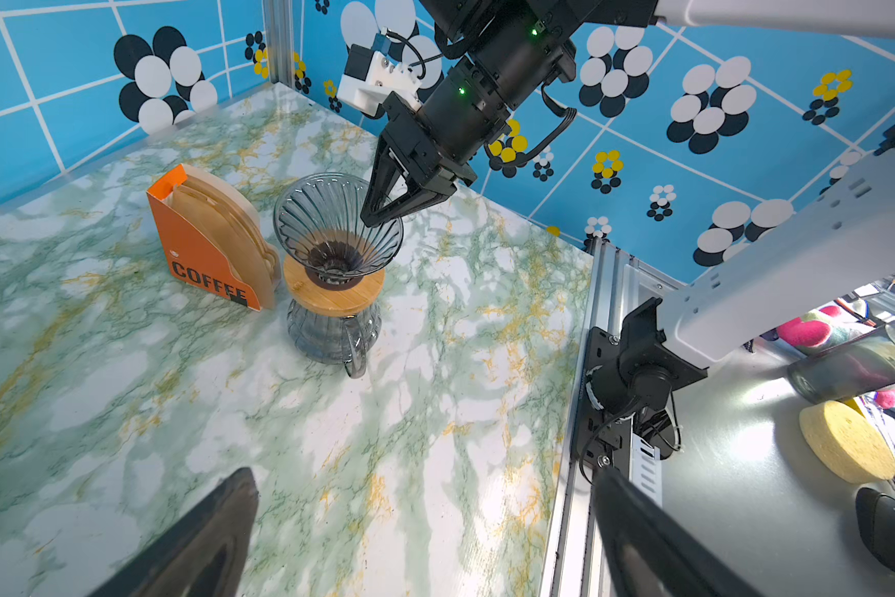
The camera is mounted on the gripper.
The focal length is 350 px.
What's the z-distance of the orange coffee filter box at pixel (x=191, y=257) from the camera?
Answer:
Roughly 376 mm from the viewpoint.
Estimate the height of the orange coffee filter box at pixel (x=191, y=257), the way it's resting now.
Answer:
It stands 110 mm high.
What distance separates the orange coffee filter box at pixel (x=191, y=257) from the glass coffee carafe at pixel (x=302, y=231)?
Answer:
Approximately 154 mm.
